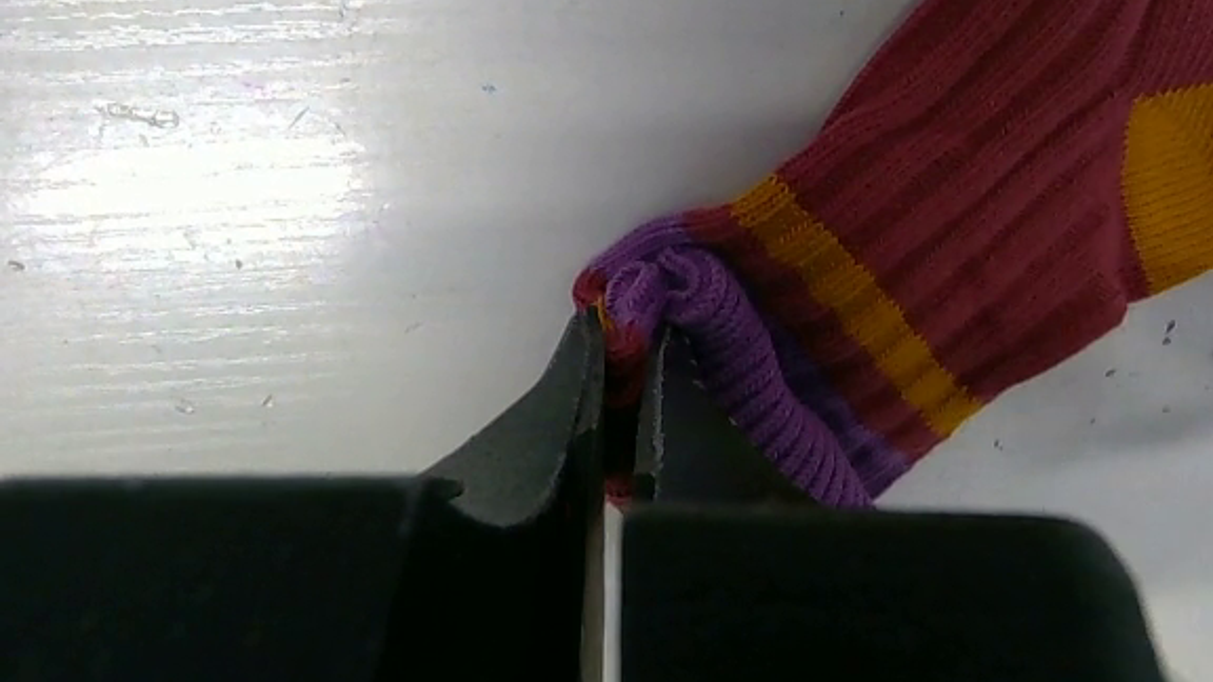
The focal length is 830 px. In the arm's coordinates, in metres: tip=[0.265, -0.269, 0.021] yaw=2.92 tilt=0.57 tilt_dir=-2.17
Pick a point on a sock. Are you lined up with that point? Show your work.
Sock: at (1106, 104)
Spot straight below the gripper: (626, 310)
Gap right in the picture ≈ 0.086 m
Gap up in the picture ≈ 0.041 m
Picture right, in the arm's axes = (cos(yaw), sin(yaw)) = (cos(2.92), sin(2.92)) = (-0.976, 0.220)
Picture up, in the arm's axes = (-sin(yaw), cos(yaw)) = (-0.220, -0.976)
Move = gap right × picture right + gap up × picture up = 0.086 × (-0.976, 0.220) + 0.041 × (-0.220, -0.976) = (-0.093, -0.021) m
New position = tip + move = (0.265, -0.269) + (-0.093, -0.021) = (0.172, -0.290) m
Length of the move = √((-0.093)² + (-0.021)²) = 0.095 m
Lined up (within 0.02 m)? 0.095 ≥ 0.02, so no
